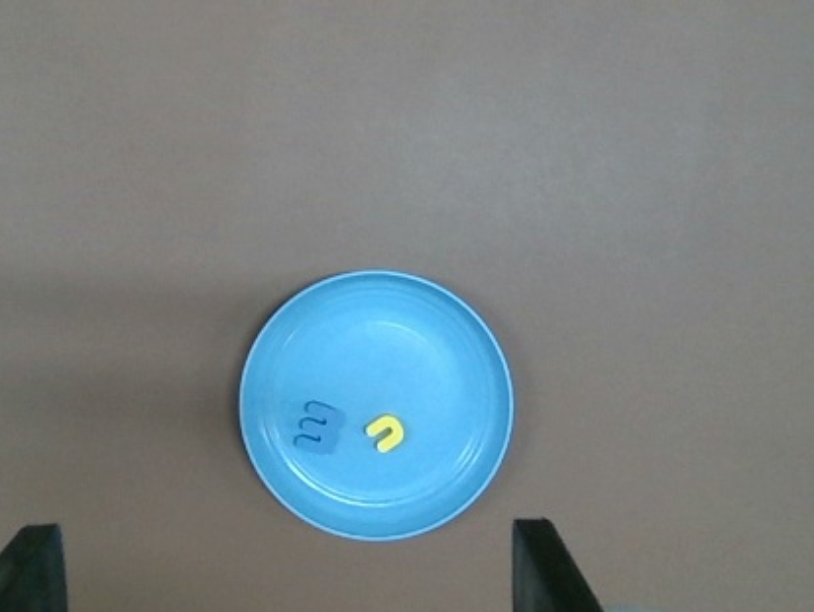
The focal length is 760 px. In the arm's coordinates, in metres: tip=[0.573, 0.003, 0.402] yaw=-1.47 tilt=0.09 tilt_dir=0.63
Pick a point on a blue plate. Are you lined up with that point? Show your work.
Blue plate: pixel (378, 400)
Spot straight below the gripper: (346, 316)
Error right in the image ≈ 0.024 m
Error up in the image ≈ -0.063 m
Image right, in the arm's axes = (cos(yaw), sin(yaw)) = (cos(-1.47), sin(-1.47)) = (0.101, -0.995)
Image up, in the arm's axes = (-sin(yaw), cos(yaw)) = (0.995, 0.101)
Move = error right × image right + error up × image up = 0.024 × (0.101, -0.995) + (-0.063) × (0.995, 0.101) = (-0.060, -0.030) m
Goal = tip + move = (0.573, 0.003) + (-0.060, -0.030) = (0.513, -0.027) m
Distance to move = √((-0.060)² + (-0.030)²) = 0.067 m
Lined up (within 0.02 m)? 0.067 ≥ 0.02, so no
